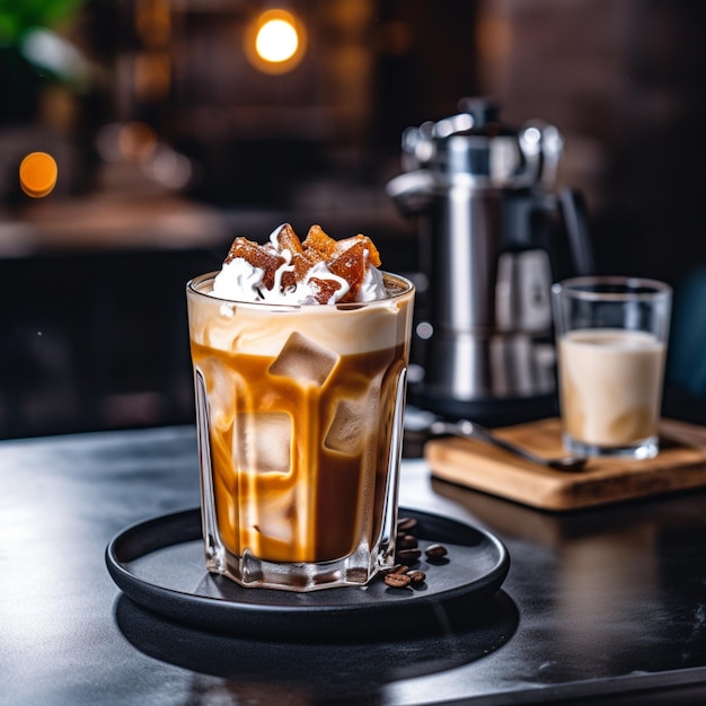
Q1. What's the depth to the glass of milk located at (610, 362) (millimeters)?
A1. 998 millimeters

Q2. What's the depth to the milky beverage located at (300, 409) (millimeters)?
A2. 775 millimeters

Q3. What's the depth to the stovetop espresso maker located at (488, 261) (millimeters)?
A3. 1096 millimeters

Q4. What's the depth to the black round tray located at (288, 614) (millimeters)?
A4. 733 millimeters

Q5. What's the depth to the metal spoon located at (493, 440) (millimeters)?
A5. 972 millimeters

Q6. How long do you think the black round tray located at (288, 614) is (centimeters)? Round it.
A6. 15 centimeters

